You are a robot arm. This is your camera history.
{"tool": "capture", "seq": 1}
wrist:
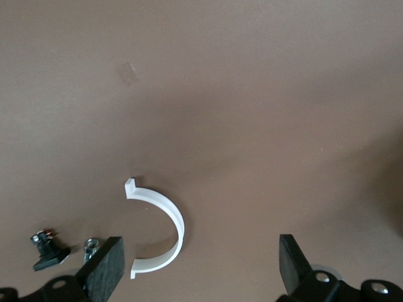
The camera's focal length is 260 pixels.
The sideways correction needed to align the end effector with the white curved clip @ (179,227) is 6 cm to the left.
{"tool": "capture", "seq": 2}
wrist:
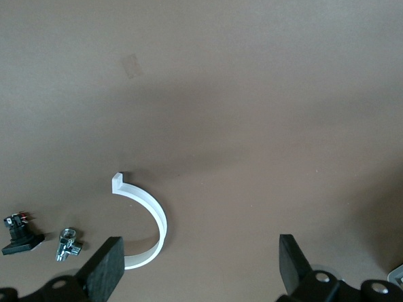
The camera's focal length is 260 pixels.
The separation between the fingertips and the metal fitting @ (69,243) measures 39 cm.
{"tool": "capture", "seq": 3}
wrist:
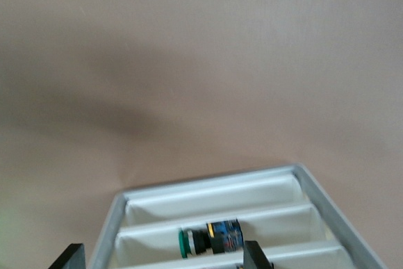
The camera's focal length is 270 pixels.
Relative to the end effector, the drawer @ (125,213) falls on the left.
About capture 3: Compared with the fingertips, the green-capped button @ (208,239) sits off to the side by 4 cm to the right.
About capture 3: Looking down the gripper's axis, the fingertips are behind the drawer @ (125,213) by 23 cm.
